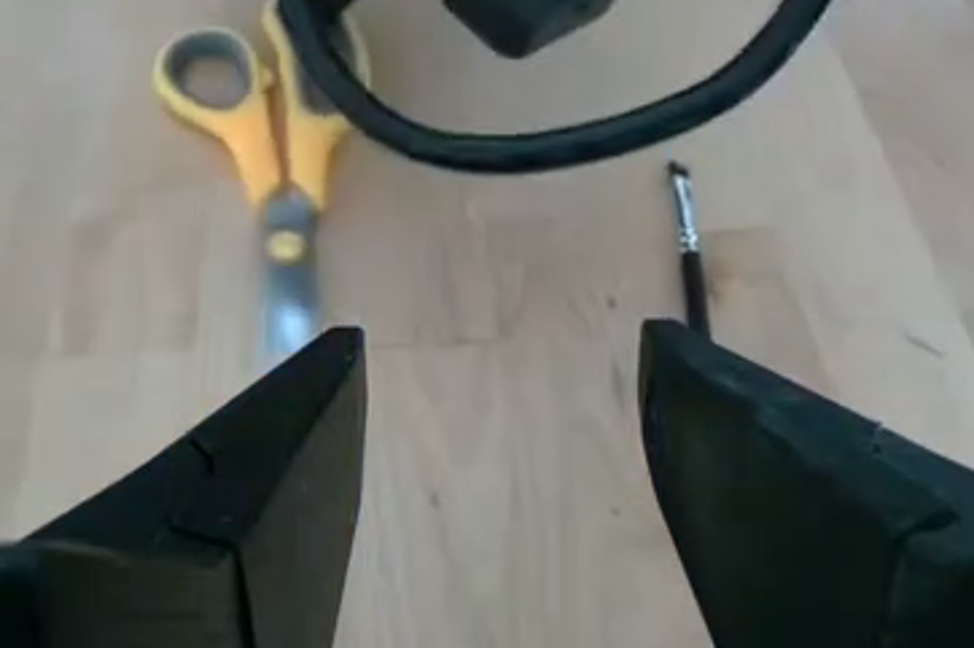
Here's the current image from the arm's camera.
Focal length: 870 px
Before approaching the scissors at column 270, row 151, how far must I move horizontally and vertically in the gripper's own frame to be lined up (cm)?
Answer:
6.1 cm left and 3.2 cm down.
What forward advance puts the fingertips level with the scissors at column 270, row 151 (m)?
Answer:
0.192 m.
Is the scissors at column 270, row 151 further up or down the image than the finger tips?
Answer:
Up.
